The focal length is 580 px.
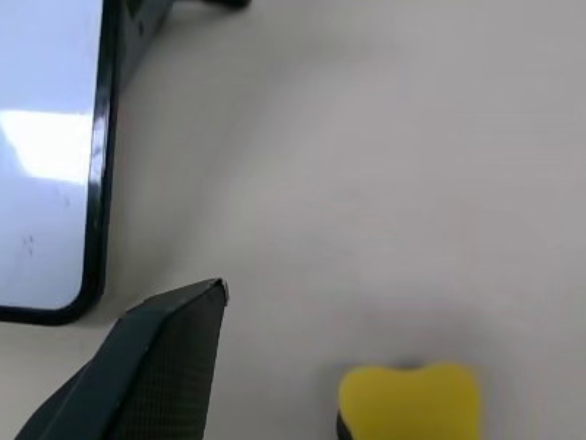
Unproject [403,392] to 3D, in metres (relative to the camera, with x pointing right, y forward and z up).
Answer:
(0.029, 0.149, -0.046)

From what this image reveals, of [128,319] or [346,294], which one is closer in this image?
[128,319]

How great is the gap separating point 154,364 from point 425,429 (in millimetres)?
96

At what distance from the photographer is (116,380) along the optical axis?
66mm

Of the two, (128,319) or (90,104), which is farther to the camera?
(90,104)

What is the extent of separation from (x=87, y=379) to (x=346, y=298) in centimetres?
12.0

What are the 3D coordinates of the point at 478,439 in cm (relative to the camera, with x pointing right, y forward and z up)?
(4.7, 14.0, -5.6)

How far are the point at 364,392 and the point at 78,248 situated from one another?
0.10m

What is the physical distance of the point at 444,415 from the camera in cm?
14.5

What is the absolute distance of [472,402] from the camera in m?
0.14

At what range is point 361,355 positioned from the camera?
16.9 centimetres

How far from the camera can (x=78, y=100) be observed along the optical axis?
0.599 ft

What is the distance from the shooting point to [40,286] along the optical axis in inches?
7.18

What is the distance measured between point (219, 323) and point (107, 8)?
0.395 ft

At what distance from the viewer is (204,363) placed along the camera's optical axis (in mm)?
92

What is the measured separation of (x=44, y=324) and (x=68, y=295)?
11 millimetres

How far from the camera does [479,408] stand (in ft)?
0.50

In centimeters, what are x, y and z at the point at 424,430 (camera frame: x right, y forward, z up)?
(3.4, 14.4, -5.4)

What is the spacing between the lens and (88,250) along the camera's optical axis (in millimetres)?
180

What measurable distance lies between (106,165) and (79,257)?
29 millimetres
